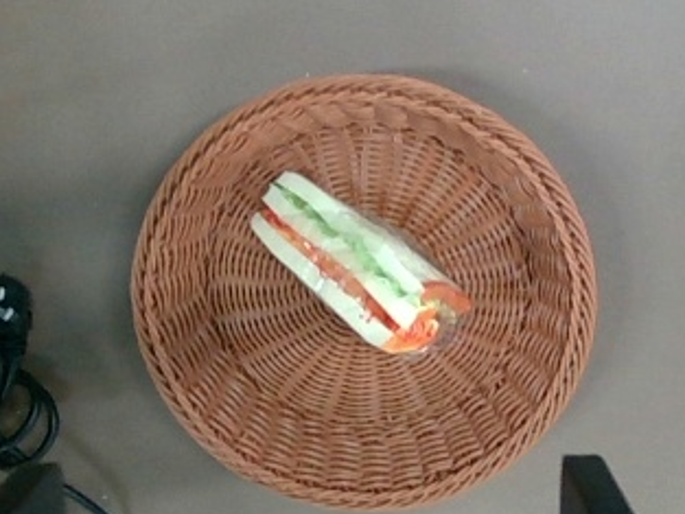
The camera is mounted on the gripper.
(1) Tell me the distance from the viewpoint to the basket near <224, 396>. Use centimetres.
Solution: About 57.6 cm.
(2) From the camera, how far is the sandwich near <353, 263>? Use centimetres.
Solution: About 48.4 cm.
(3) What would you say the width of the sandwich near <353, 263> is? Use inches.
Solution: About 2.1 in.
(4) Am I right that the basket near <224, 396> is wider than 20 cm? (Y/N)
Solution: Y.
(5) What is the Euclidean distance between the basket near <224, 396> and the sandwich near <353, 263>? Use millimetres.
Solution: About 166 mm.
